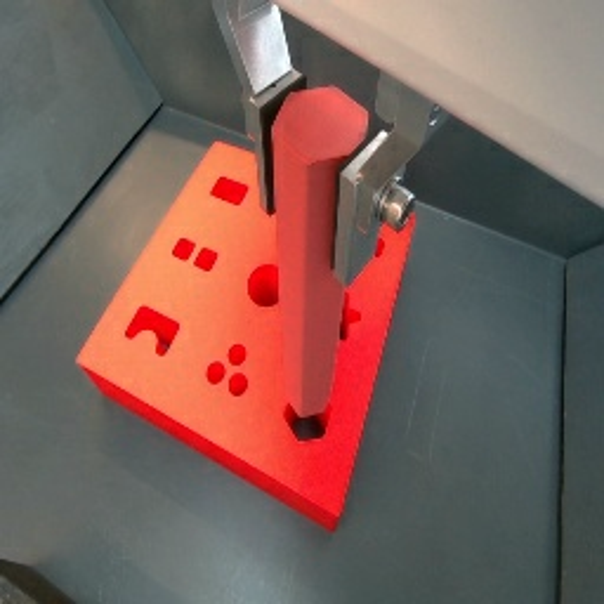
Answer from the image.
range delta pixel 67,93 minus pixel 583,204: 0.087 m
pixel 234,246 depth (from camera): 0.349 m
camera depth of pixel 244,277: 0.333 m
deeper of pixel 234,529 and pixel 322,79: pixel 322,79
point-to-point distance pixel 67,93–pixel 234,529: 0.429 m
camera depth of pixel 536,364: 0.350 m
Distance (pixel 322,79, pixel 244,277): 0.194 m
